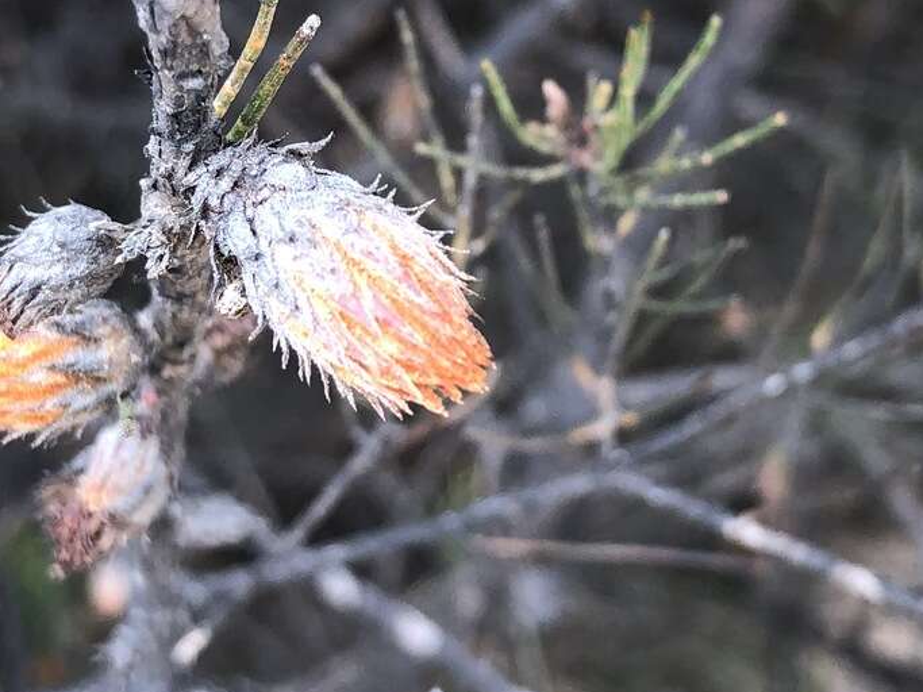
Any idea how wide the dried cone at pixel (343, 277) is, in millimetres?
13 mm
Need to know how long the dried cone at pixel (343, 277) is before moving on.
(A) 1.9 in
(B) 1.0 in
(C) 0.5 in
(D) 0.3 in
(B)
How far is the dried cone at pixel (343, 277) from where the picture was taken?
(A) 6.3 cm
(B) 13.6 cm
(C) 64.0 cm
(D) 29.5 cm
(B)
